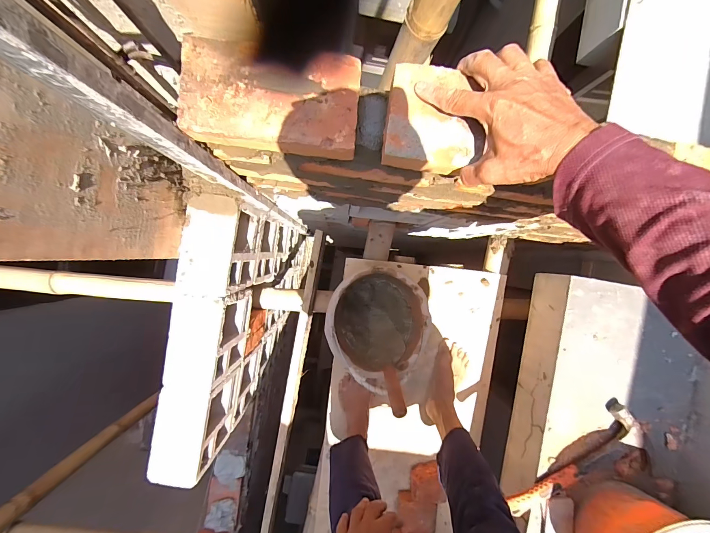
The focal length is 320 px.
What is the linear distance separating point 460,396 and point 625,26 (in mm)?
920

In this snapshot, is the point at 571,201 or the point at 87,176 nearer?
the point at 571,201

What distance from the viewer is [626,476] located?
2.156 ft

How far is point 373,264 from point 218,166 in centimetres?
51.1

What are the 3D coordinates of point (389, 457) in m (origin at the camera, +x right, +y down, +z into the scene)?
(0.104, 0.568, 0.948)

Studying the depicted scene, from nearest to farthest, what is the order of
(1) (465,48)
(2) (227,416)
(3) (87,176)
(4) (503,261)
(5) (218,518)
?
(3) (87,176), (2) (227,416), (4) (503,261), (5) (218,518), (1) (465,48)

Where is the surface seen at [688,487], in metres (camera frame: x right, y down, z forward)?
(0.679, 0.450, 0.648)

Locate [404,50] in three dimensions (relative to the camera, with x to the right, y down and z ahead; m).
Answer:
(0.090, -0.389, 0.577)

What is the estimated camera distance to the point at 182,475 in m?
0.65

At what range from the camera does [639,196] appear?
22.9 cm

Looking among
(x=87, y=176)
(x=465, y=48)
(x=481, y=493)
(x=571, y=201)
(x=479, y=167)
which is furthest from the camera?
(x=465, y=48)

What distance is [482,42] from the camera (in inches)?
76.80

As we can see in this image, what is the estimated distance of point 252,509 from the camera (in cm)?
126.8

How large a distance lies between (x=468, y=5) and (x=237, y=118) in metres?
2.51

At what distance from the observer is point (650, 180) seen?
228 millimetres

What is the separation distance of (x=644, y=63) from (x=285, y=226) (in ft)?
3.25

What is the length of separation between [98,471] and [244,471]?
0.61 m

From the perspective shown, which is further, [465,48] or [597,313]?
[465,48]

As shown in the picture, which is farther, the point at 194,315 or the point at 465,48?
the point at 465,48

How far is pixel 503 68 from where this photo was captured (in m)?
0.29

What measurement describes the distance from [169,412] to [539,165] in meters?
0.76

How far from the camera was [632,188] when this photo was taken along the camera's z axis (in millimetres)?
231

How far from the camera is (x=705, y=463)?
24.57 inches
